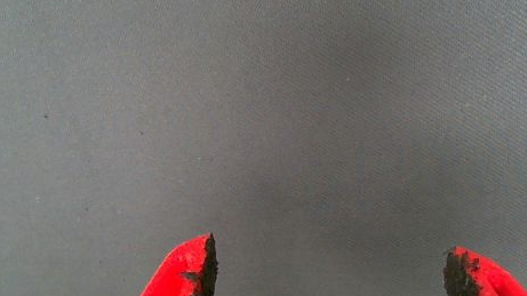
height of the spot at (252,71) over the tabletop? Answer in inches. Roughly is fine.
About 0 inches
